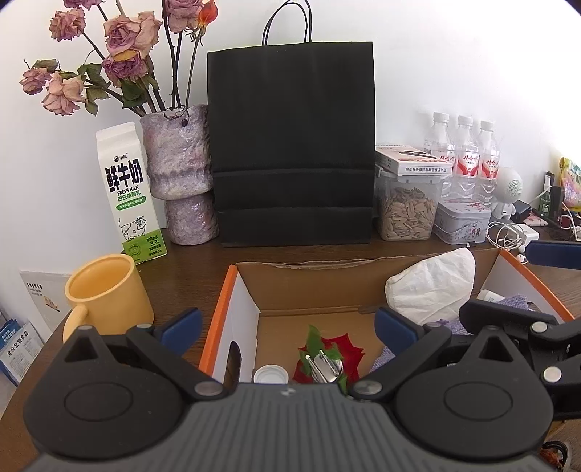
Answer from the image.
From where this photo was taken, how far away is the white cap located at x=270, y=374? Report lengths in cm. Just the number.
22.1
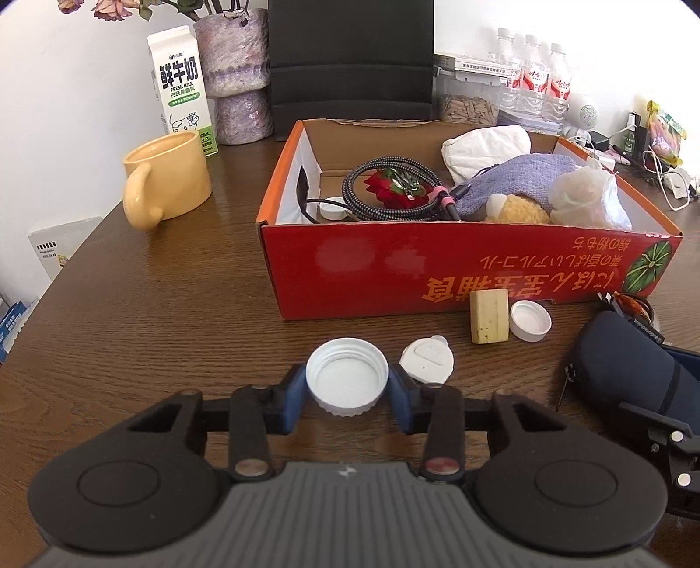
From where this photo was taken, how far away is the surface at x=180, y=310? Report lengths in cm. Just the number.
21.8
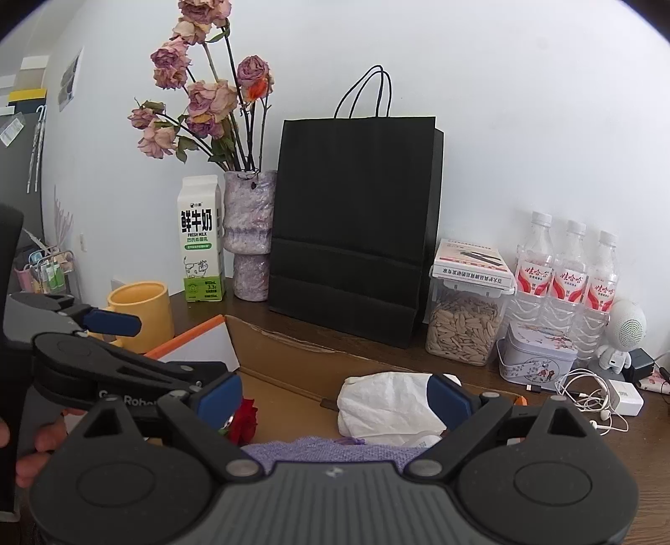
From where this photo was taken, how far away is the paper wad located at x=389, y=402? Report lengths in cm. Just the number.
27.0
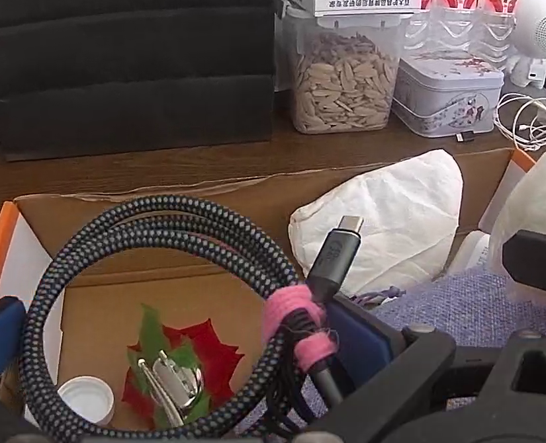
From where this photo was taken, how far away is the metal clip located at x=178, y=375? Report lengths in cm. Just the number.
21.3
